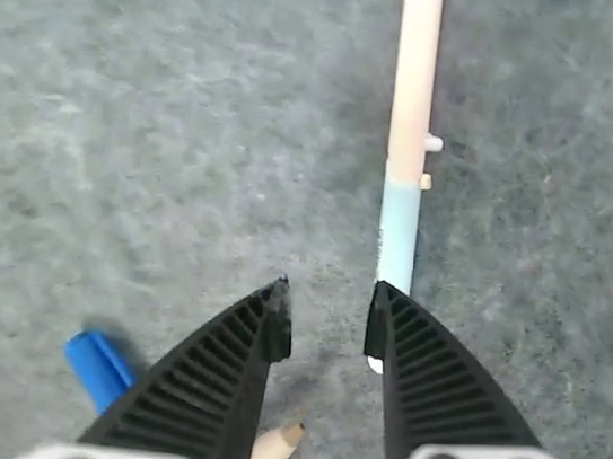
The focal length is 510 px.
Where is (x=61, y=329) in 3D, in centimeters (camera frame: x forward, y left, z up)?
(19.4, 9.0, -3.7)

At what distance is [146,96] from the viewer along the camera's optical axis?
18.2cm

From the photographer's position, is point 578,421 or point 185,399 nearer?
point 185,399

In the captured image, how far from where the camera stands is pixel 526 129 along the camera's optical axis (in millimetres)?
161

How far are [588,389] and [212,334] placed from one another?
12.7 centimetres

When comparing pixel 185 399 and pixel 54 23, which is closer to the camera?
pixel 185 399

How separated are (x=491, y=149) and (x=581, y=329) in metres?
0.065

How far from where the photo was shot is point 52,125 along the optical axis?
0.189 metres

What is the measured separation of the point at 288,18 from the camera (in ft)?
0.564

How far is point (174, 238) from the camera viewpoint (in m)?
0.184

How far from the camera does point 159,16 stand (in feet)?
0.591

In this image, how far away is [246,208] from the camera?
0.179m

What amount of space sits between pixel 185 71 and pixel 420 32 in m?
0.081

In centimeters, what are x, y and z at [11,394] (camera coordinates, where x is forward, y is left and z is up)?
(19.9, 11.1, -6.2)

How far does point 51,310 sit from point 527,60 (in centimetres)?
18.8

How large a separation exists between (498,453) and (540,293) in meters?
0.102

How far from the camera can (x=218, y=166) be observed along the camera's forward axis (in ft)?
0.589

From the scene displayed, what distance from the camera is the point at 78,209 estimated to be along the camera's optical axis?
0.620 ft

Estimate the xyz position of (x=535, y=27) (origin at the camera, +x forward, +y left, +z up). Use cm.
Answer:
(15.8, -7.3, 6.5)

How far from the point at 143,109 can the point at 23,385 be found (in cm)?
11.3
